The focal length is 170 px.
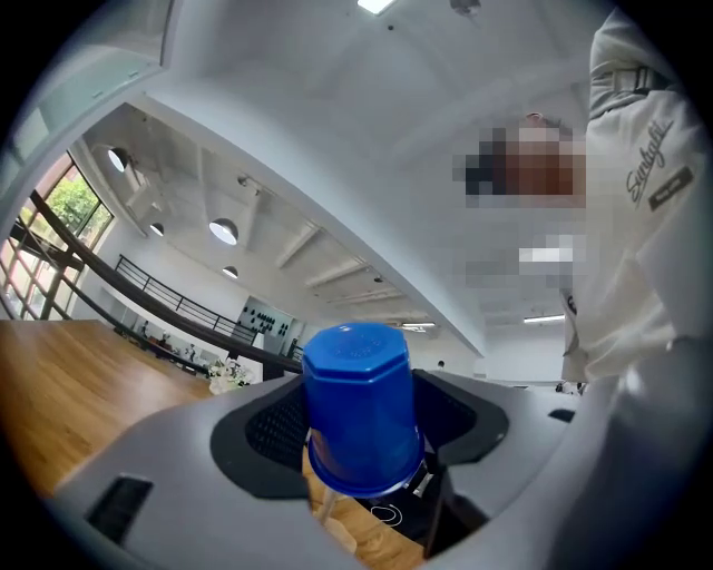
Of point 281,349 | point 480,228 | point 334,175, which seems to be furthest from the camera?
point 281,349

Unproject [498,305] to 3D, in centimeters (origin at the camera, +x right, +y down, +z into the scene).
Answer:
(426.3, 55.3, 436.9)

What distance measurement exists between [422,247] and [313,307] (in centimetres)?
671.6

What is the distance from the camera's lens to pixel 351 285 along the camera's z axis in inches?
238.01

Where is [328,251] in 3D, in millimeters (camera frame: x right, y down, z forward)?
(-979, -1083, 4799)

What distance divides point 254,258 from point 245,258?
36.4 centimetres

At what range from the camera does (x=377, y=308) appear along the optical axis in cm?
694.6

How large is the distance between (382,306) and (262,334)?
4.653 m

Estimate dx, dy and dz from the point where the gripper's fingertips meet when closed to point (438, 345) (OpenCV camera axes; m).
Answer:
(2.779, 2.050, 5.500)

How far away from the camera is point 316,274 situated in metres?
6.389

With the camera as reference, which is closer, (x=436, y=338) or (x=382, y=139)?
(x=382, y=139)

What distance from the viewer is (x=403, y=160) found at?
2.121 metres

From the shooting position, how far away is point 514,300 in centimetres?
393.4

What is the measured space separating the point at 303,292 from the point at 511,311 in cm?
836.9

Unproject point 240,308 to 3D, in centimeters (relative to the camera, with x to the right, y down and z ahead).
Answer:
(-478.4, 83.3, 575.6)

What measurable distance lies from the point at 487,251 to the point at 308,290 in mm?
7007

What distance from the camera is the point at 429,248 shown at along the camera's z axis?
2.523 metres

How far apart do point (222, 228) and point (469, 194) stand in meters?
3.924

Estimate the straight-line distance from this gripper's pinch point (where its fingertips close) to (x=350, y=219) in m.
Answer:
1.544

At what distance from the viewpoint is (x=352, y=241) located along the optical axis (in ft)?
5.227

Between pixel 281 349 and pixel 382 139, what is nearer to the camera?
pixel 382 139

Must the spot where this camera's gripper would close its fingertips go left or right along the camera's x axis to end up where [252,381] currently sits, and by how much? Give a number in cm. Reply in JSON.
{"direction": "left", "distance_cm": 50.1}

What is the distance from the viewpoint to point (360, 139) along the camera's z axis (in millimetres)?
1830

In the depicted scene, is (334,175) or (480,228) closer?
(334,175)

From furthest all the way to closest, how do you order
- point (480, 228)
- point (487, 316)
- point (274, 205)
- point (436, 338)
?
1. point (436, 338)
2. point (487, 316)
3. point (274, 205)
4. point (480, 228)

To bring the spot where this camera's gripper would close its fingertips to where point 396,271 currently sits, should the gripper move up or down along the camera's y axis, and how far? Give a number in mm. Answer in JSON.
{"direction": "up", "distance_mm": 242}

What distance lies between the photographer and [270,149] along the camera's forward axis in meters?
1.047
